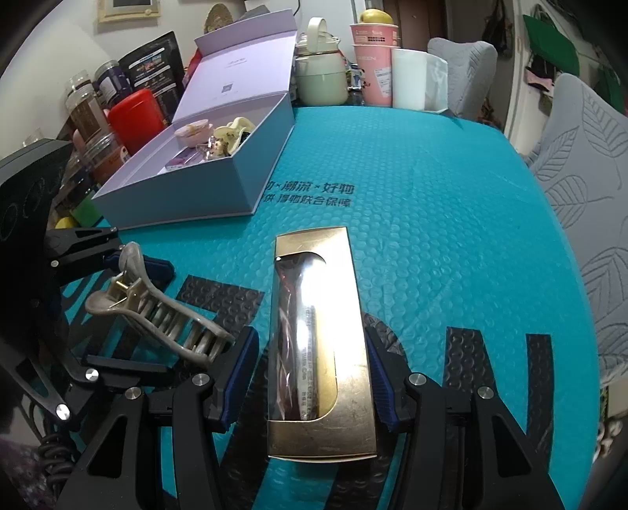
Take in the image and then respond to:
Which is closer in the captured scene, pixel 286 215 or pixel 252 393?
pixel 252 393

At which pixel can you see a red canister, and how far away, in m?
(135,117), 0.278 m

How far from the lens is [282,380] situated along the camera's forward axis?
8.5 centimetres

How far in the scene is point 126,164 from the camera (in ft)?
0.820

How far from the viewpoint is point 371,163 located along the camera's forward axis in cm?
22.9

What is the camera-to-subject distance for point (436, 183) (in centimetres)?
19.7

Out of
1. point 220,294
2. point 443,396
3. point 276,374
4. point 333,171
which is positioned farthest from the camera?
point 333,171

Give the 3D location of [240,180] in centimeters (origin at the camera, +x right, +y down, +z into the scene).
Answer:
(-5.5, -6.9, 17.8)

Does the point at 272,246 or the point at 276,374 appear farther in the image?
the point at 272,246

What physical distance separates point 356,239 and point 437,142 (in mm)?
203

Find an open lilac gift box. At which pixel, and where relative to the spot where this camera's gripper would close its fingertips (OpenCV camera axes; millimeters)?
(188,195), offset (-109, -101, 63)

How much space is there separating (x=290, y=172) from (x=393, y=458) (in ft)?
0.826

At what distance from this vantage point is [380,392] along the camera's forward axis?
0.078 metres

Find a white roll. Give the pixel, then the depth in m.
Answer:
(410, 78), 0.279 m

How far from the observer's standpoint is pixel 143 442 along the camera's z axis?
45mm

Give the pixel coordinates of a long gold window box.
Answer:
(318, 412)

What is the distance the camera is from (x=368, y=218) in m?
0.180

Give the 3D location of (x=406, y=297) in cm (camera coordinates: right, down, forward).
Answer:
(5.8, 1.8, 13.6)

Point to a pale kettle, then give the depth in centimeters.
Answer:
[321,75], 32.5 centimeters

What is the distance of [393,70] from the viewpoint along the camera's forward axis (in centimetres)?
28.5

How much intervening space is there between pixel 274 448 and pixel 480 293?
14.5 centimetres

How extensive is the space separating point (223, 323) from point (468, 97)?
0.612 meters
